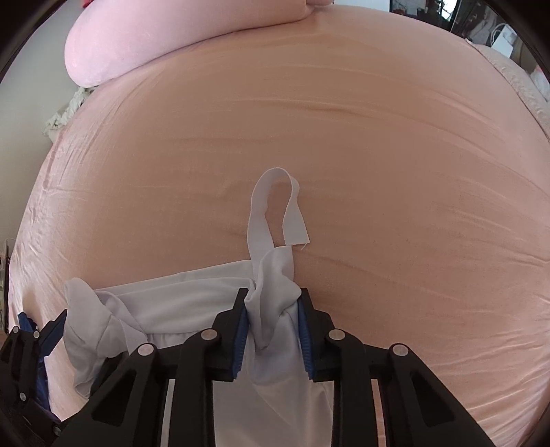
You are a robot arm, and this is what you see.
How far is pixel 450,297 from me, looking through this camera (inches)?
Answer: ~3.8 in
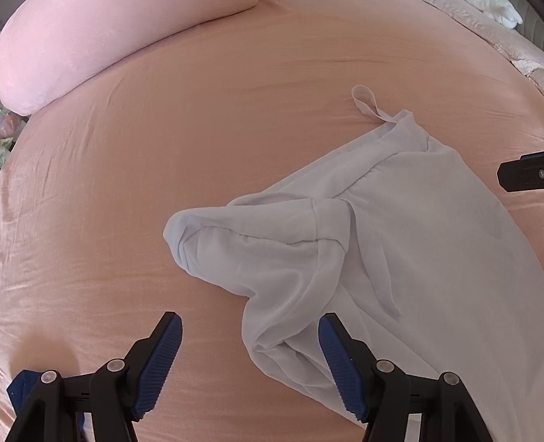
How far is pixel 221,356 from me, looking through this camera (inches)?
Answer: ~5.8 in
